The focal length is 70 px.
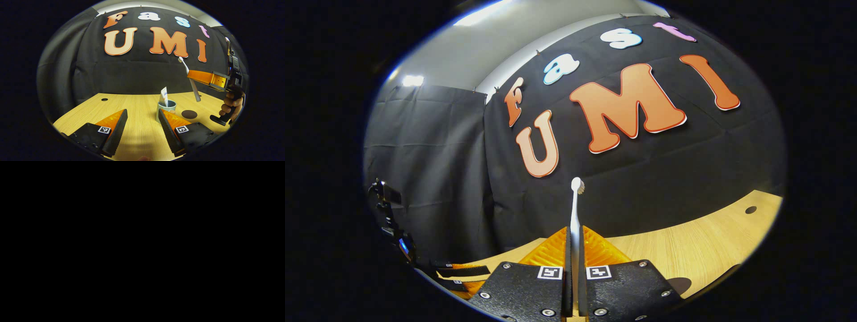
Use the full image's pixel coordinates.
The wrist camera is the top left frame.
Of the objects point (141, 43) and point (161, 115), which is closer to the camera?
point (161, 115)

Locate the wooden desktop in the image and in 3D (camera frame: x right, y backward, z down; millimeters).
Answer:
(133, 107), at (-54, -435, 184)

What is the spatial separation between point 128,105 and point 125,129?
9.29 inches

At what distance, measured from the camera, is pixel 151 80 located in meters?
0.616

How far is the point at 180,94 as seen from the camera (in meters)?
0.652

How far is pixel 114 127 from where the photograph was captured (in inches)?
2.90

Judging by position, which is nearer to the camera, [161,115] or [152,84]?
[161,115]

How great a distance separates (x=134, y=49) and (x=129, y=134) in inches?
25.04

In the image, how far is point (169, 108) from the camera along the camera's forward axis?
24.2 cm

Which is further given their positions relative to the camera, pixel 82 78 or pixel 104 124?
pixel 82 78

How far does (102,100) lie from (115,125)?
1.659ft

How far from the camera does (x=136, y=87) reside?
0.630 m

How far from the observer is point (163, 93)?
0.250m

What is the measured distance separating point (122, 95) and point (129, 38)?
1.956 feet

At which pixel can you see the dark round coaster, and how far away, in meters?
(189,114), 0.308 meters

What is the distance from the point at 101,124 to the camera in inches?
2.95

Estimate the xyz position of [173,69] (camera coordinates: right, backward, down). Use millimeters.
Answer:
(281, -593, -129)

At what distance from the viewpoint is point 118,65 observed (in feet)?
1.879

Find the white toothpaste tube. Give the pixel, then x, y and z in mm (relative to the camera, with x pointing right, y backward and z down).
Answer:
[164, 96], at (83, -251, 59)

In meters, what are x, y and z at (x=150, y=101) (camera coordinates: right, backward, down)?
(0.070, -0.534, 0.164)

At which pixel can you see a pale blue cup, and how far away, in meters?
(168, 108), 0.243 meters
